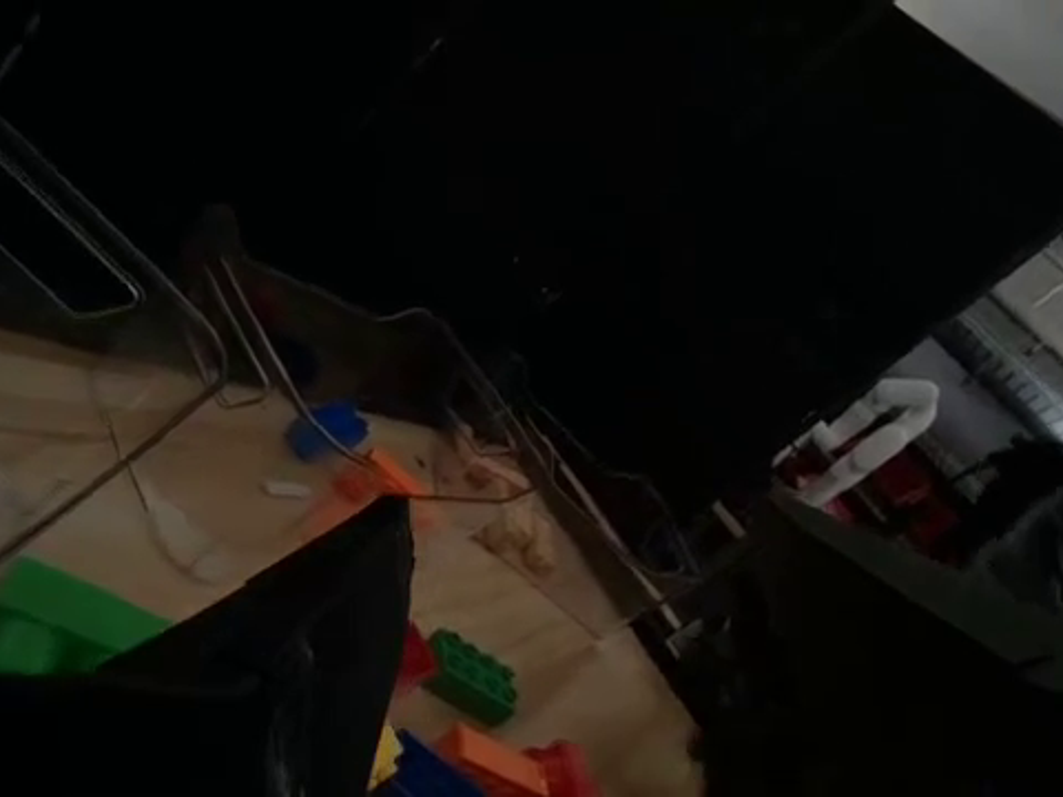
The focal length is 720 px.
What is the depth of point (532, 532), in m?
0.70
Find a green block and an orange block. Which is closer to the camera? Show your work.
Green block: pixel (470, 682), depth ≈ 42.3 cm
Orange block: pixel (461, 751), depth ≈ 36.6 cm
Compare the depths: 36.6 < 42.3
Closer: orange block
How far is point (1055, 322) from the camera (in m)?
3.29
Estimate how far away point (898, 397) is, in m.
2.56
